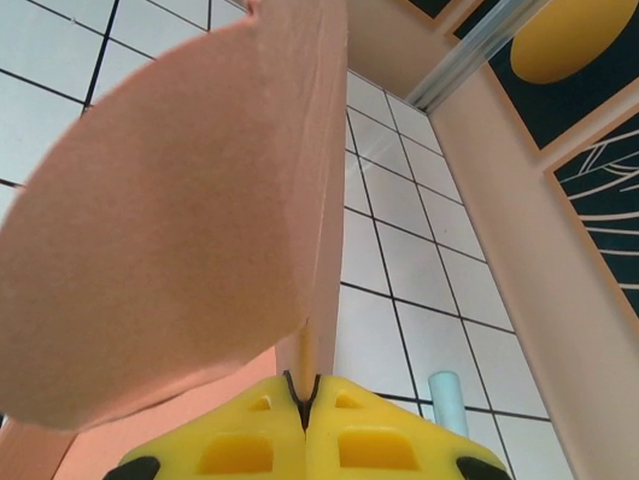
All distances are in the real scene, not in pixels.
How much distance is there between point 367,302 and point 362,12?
19.52 inches

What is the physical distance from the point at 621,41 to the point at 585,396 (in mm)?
437

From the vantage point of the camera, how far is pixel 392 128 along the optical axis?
2.265 ft

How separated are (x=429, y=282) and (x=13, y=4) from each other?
0.46 m

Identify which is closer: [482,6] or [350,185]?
[350,185]

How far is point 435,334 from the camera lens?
471 mm

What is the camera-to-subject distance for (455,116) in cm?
80.7

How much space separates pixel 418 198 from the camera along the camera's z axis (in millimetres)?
616

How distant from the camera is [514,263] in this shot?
25.08 inches

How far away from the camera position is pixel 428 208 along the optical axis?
616 millimetres

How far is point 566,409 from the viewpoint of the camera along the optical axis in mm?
524

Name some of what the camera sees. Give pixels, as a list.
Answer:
- box [176,206]

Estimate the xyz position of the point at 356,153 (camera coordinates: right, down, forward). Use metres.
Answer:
(0.044, -0.105, 0.582)

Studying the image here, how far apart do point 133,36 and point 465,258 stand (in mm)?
449

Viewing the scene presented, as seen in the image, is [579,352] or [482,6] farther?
[482,6]

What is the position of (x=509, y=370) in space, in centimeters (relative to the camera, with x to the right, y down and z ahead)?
(20.1, 13.9, 51.5)

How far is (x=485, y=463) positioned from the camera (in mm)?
62

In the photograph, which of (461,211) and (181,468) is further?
(461,211)
